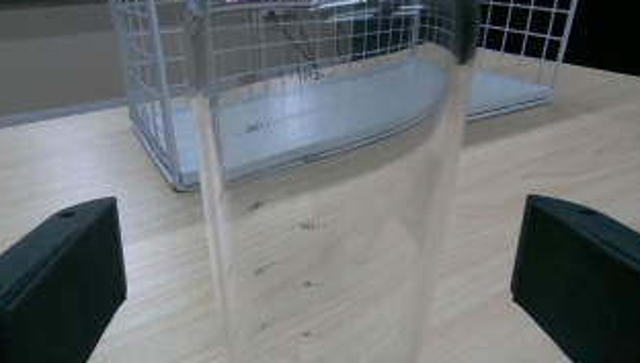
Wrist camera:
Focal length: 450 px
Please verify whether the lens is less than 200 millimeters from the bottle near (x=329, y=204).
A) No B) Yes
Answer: B
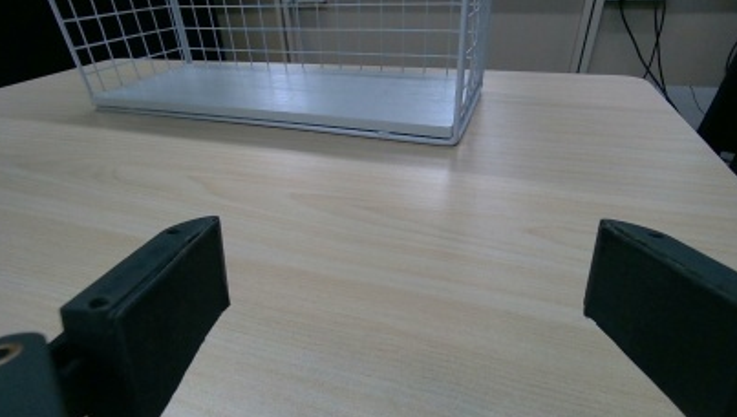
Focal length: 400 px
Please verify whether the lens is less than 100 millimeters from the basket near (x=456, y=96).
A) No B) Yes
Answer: A
